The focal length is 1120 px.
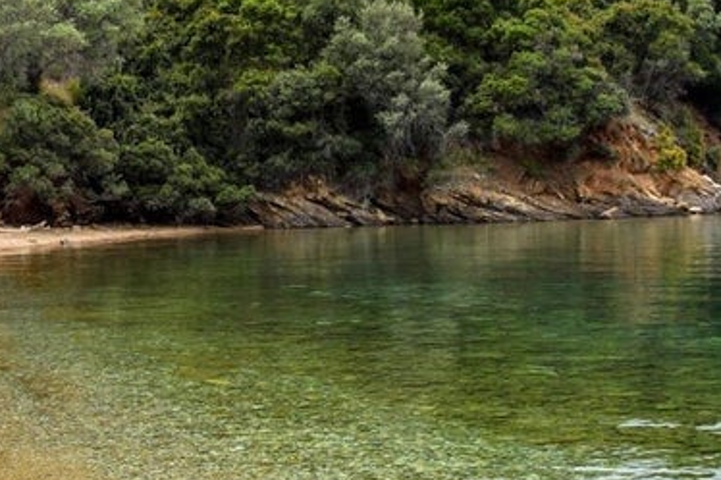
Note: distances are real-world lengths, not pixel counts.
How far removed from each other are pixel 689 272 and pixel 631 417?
87.0ft

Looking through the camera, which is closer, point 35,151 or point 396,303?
point 396,303

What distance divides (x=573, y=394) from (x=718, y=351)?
6.76 meters

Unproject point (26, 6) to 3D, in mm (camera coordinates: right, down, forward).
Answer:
(-20947, -14605, 67805)

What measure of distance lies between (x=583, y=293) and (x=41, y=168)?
3988 cm

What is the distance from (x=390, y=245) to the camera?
62253 millimetres

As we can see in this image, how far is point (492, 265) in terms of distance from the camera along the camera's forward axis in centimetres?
4968

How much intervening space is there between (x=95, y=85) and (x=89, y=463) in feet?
212

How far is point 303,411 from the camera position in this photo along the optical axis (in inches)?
804

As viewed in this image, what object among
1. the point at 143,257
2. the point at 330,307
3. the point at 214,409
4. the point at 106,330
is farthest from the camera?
the point at 143,257

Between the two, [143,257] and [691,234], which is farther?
[691,234]

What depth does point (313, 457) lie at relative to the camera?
1729 centimetres

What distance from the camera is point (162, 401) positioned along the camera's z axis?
2089 cm

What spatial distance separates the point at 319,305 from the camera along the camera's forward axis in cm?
3560

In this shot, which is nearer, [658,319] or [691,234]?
[658,319]

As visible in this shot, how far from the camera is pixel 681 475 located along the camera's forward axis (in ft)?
55.1

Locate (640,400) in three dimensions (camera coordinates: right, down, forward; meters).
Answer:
(5.25, 2.99, 21.97)

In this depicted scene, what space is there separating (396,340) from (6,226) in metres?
44.7

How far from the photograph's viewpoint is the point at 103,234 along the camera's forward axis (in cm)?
6856

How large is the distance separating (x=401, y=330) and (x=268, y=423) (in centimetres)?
1144

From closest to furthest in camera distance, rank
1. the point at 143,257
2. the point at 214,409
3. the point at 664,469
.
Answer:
1. the point at 664,469
2. the point at 214,409
3. the point at 143,257

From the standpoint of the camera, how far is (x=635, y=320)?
32586mm

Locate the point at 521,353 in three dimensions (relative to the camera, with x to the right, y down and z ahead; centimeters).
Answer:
(371, 263, 2680)
